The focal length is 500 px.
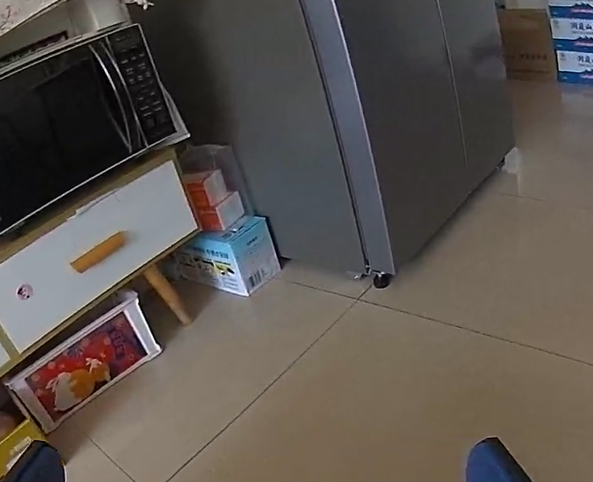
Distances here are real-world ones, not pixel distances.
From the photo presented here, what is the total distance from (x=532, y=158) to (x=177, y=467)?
1.412 m

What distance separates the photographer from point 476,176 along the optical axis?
1302 mm

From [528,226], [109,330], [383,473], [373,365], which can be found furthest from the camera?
[528,226]

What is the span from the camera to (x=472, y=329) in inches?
35.20

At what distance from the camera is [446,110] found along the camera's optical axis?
1130 millimetres

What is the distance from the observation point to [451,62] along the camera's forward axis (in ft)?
3.715

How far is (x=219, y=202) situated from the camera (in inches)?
45.70

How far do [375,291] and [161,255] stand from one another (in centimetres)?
46.9

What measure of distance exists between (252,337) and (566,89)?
2.112m

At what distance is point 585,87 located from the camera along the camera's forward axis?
2.193 metres

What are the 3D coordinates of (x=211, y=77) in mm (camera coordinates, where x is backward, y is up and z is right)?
(-1068, 371, -184)

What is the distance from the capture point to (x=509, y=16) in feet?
7.823

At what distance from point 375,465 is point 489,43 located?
3.981 ft

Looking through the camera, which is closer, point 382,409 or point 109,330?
point 382,409

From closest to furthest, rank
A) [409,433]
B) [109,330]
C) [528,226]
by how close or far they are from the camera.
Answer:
[409,433], [109,330], [528,226]

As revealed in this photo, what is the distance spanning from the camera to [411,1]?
974 mm

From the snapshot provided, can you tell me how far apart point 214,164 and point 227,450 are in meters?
0.654

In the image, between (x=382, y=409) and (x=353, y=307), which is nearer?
(x=382, y=409)

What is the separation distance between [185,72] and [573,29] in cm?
215.4

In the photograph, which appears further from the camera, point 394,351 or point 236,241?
point 236,241

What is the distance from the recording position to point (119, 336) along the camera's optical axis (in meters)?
1.007

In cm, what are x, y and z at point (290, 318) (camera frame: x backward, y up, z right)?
(-107.2, -16.8, -1.2)

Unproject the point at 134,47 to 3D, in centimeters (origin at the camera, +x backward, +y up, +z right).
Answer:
(-85.5, 37.4, -29.6)
